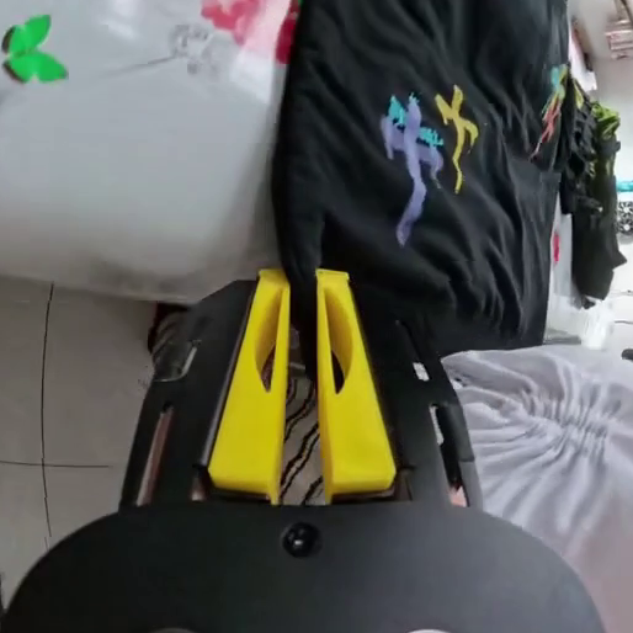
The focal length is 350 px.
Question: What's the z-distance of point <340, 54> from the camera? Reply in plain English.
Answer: Point <340, 54> lies at roughly 22.2 cm from the camera.

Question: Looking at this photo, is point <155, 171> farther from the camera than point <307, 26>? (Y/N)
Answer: N.

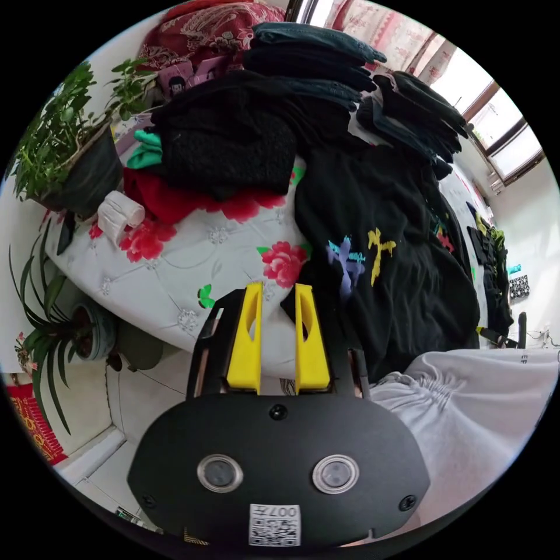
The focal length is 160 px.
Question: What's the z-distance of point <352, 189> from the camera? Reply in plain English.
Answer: Point <352, 189> lies at roughly 33.2 cm from the camera.

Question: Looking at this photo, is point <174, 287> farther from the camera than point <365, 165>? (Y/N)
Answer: N.

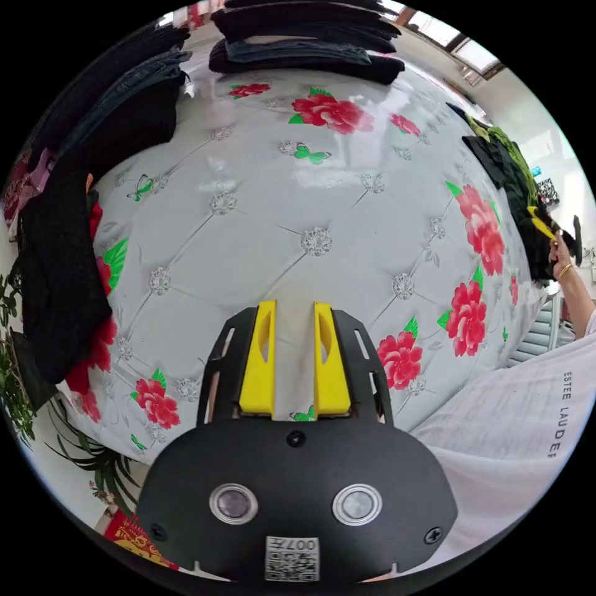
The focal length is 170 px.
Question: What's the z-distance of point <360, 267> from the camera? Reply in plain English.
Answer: Point <360, 267> lies at roughly 21.3 cm from the camera.

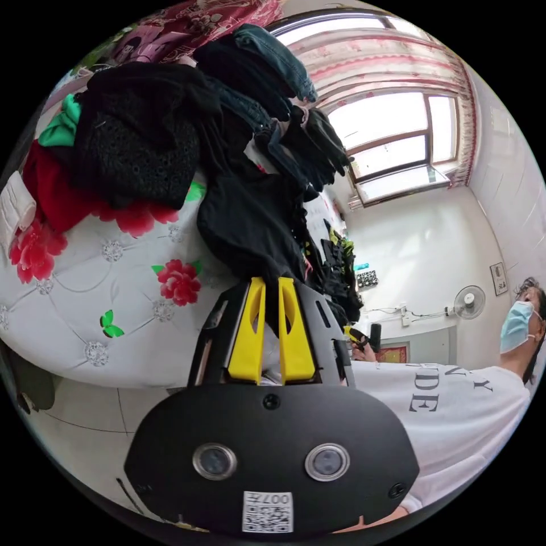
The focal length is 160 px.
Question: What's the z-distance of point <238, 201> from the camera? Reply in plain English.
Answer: Point <238, 201> lies at roughly 44.9 cm from the camera.

